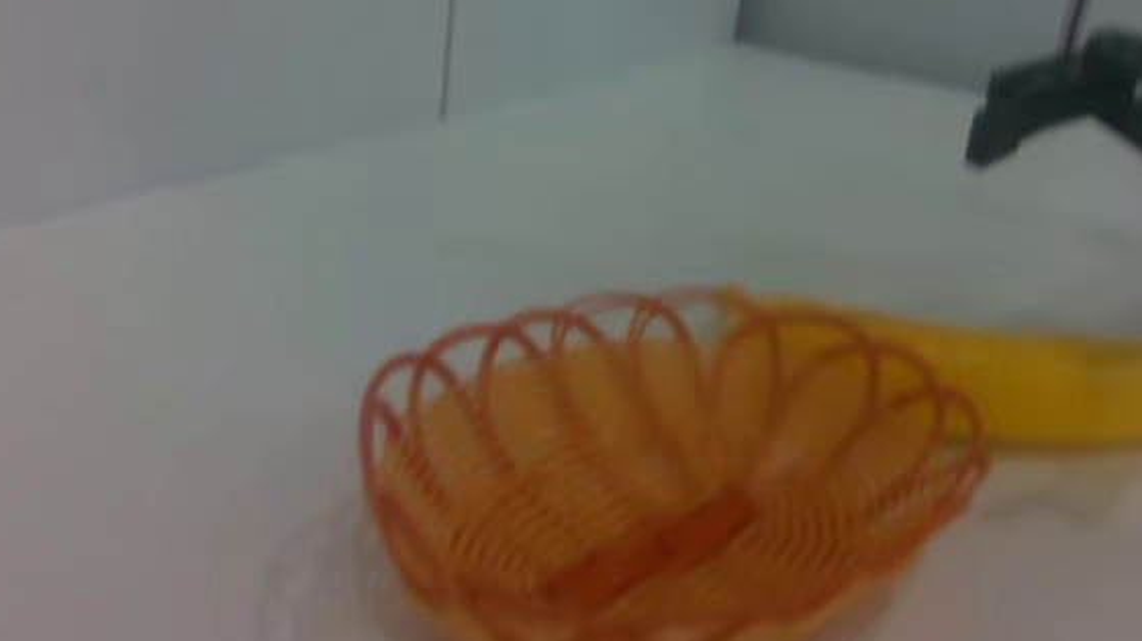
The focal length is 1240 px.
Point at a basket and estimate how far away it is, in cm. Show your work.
Location: (617, 497)
Opposite edges: (369, 503), (985, 470)
Size in the image = sqrt((985 - 369)**2 + (503 - 470)**2) = 617 px
Physical size ~ 15.1 cm
Depth = focal length * physical size / size in the image = 1240 * 15.1 / 617 = 30.3 cm
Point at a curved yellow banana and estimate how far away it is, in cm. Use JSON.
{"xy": [1044, 390], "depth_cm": 40.8}
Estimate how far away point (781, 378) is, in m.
0.377
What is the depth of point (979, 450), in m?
0.321
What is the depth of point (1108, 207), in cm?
66.2
